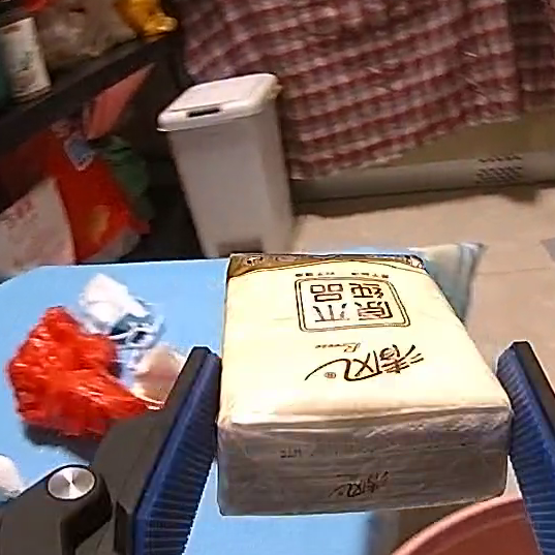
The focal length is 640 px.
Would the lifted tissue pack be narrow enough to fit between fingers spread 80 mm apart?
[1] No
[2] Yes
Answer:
[2]
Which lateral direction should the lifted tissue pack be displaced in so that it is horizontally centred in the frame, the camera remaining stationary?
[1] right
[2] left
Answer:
[2]
